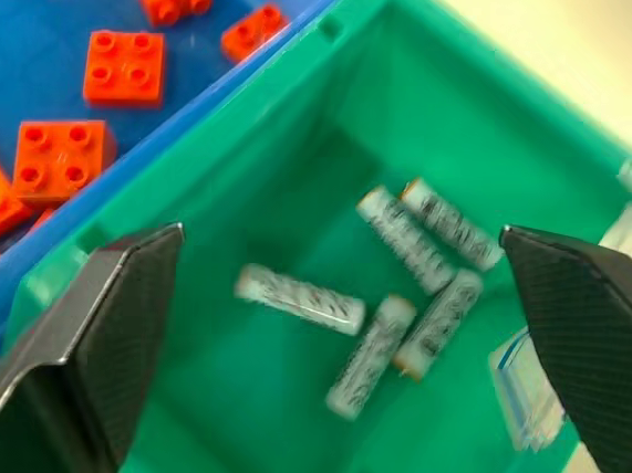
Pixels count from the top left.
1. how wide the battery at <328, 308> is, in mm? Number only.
13
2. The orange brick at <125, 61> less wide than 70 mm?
yes
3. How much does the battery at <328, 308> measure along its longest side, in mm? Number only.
53
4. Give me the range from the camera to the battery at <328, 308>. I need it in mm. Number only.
178
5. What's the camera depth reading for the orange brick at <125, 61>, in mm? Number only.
193
